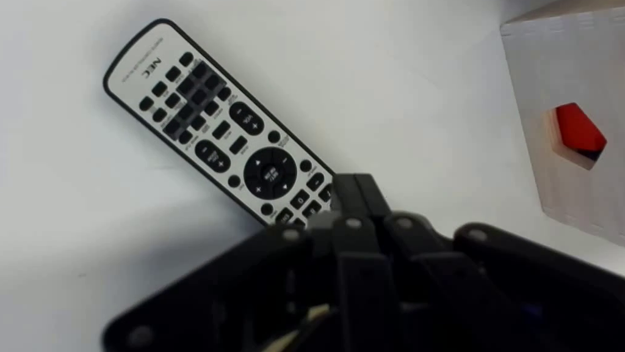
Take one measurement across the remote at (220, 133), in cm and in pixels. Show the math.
Real span ≈ 4.9 cm
Edge pixels: (192, 165), (253, 98)
Span in pixels = sqrt((253 - 192)^2 + (165 - 98)^2) = 91 px
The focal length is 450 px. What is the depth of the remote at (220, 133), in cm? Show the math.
Distance = focal length * real span / span in pixels = 450 * 4.9 / 91 = 24.2 cm
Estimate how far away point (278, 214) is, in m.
0.254
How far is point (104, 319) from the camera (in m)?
0.268
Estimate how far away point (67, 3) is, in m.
0.236
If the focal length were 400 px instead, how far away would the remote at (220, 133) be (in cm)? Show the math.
Distance = focal length * real span / span in pixels = 400 * 4.9 / 91 = 21.5 cm
